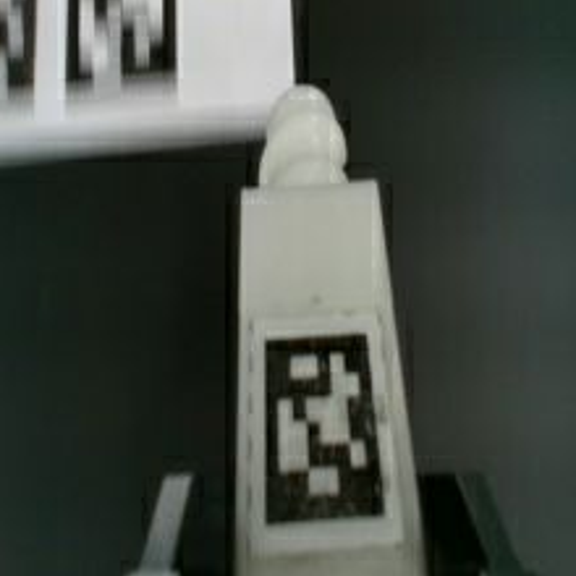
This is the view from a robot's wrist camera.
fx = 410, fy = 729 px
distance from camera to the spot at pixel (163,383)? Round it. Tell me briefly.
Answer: Somewhere near 17 centimetres.
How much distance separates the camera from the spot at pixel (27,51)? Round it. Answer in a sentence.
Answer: That's 17 centimetres.
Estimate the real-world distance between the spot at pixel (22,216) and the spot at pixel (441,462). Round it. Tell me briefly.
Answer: Best guess: 18 centimetres.
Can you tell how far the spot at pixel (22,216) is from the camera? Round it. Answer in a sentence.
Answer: The spot at pixel (22,216) sits about 17 centimetres away.
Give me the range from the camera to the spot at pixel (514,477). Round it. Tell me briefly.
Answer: Approximately 16 centimetres.
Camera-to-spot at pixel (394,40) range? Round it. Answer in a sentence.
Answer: The spot at pixel (394,40) sits about 18 centimetres away.
